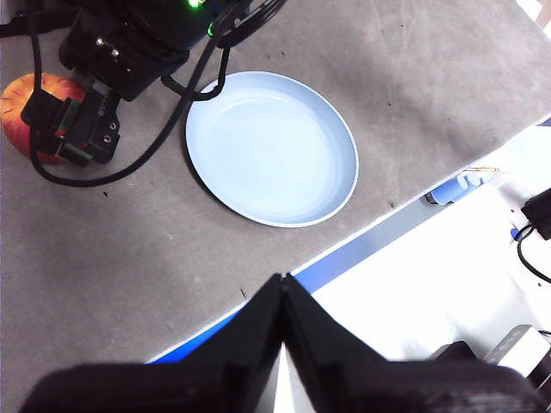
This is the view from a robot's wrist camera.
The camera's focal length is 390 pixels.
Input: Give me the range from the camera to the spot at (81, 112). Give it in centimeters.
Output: 30.3 cm
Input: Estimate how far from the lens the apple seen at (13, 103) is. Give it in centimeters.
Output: 31.0 cm
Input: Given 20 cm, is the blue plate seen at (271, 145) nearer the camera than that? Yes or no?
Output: no
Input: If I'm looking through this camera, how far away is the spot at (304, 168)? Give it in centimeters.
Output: 44.5 cm
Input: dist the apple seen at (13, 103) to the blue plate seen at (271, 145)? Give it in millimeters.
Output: 241 mm
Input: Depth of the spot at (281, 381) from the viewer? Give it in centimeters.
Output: 35.3 cm
